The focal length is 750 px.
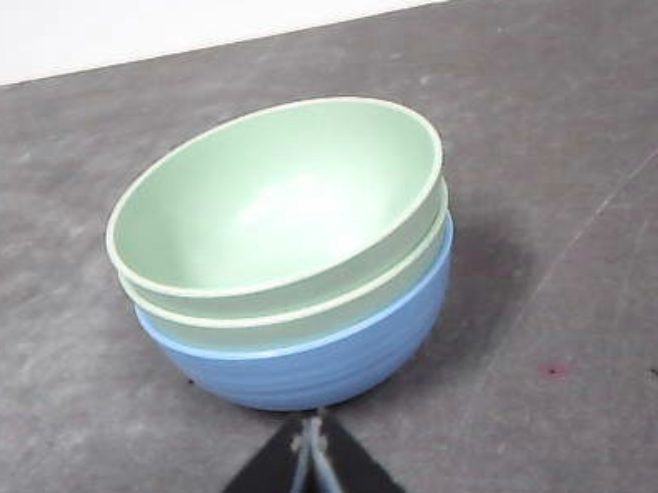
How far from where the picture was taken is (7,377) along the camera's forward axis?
377 millimetres

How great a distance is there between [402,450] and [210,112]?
0.42 metres

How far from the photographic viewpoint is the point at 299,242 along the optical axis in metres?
0.37

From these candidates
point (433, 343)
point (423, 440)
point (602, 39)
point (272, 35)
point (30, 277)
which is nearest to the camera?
point (423, 440)

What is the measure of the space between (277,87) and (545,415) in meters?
0.43

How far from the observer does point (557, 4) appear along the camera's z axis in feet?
2.10

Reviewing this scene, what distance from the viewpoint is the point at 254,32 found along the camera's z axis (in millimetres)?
766

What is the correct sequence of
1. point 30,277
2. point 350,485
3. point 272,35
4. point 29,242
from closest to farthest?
point 350,485 < point 30,277 < point 29,242 < point 272,35

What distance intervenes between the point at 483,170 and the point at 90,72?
54.0 centimetres

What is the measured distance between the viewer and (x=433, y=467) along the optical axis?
26.9cm

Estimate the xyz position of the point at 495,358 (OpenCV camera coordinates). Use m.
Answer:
(0.068, 0.046, 0.308)

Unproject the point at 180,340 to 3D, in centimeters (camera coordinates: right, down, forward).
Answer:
(-5.4, 3.4, 26.9)

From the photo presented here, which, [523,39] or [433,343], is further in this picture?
[523,39]

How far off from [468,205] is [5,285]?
0.28 m

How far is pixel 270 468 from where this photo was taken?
10.4 centimetres

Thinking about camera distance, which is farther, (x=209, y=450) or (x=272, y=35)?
(x=272, y=35)

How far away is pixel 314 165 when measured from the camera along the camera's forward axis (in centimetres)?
35.7

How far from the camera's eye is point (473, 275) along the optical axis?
1.175 feet

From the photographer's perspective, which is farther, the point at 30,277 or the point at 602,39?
the point at 602,39

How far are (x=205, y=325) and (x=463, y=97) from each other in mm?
335

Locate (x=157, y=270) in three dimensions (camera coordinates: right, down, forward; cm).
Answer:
(-7.3, 1.0, 31.7)

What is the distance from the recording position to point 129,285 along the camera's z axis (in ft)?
0.90

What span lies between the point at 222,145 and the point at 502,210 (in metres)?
0.15
